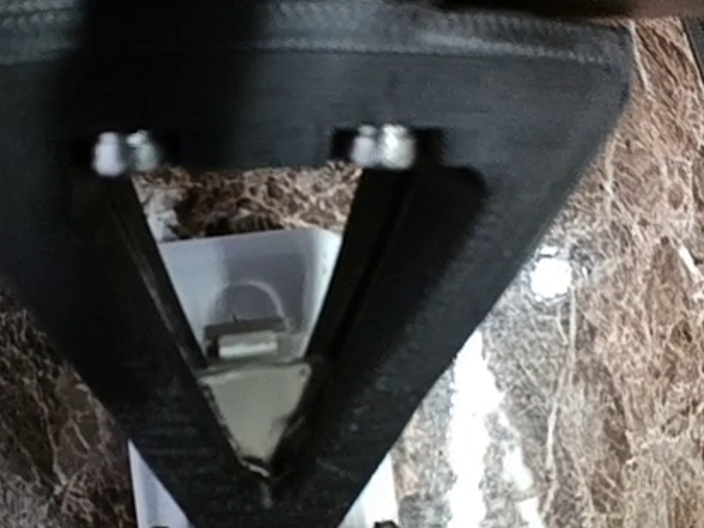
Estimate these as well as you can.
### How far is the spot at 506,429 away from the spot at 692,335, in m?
Around 0.063 meters

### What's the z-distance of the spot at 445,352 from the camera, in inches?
Around 2.5 inches

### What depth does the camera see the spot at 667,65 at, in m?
Around 0.167 meters

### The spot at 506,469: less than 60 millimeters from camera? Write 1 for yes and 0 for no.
0

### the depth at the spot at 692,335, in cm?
Around 14.2 centimeters

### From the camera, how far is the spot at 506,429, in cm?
Around 12.7 centimeters

